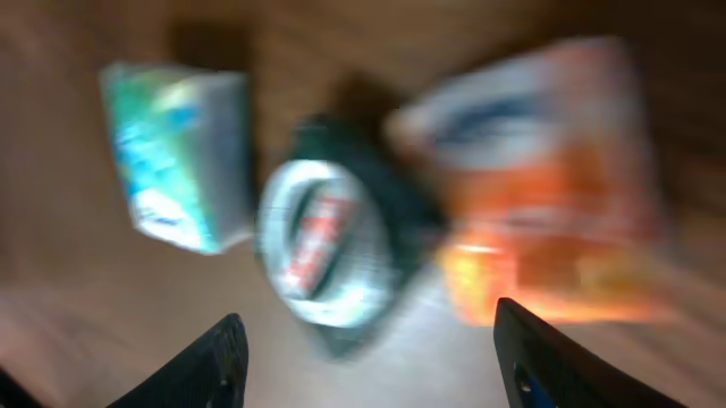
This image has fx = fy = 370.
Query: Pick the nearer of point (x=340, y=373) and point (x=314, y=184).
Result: point (x=314, y=184)
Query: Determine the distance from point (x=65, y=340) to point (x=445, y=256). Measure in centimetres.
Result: 36.3
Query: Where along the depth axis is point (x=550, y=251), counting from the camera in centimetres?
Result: 9.7
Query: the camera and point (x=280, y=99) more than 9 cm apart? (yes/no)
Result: Yes
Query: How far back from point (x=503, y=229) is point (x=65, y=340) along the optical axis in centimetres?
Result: 21.6
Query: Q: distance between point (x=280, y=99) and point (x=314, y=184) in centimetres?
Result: 5.5
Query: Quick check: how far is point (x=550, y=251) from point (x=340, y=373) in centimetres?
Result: 13.0
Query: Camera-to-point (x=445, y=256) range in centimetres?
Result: 11.2
